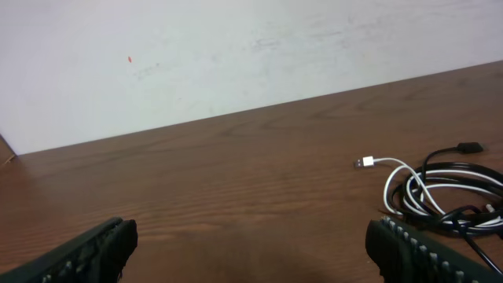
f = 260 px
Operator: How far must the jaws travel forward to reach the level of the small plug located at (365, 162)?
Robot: 0.252 meters
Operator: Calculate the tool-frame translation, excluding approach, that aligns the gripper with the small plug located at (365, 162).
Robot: Right by 0.165 meters, then down by 0.119 meters
